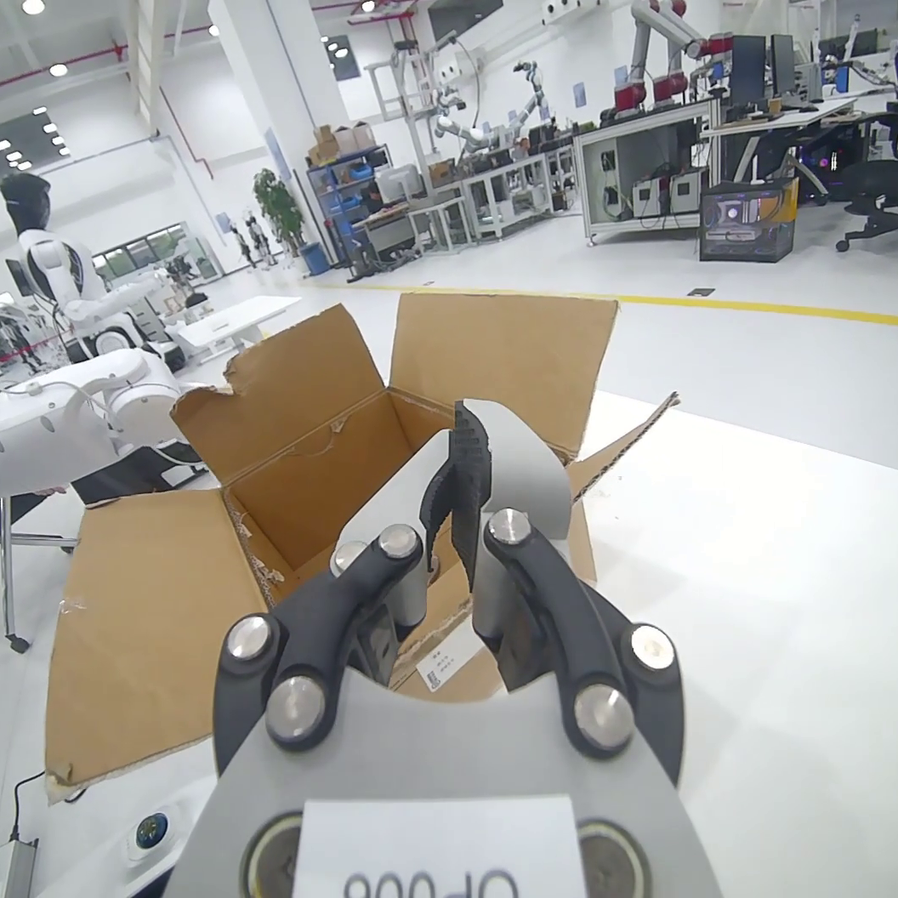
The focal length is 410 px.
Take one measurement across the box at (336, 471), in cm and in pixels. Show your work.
Actual size ≈ 42.0 cm
Endpoints: (52, 656), (600, 300)
Apparent size = √((600 - 52)² + (656 - 300)²) = 653 px
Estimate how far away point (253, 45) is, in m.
4.868
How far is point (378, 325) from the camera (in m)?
3.544
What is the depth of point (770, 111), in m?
2.420
